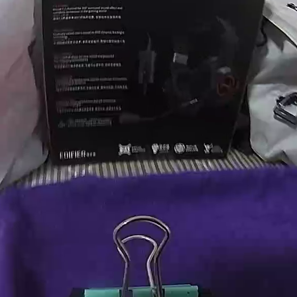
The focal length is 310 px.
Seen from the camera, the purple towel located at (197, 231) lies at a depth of 0.275 meters.
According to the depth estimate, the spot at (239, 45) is 0.301 meters from the camera.
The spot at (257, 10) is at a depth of 0.282 meters.
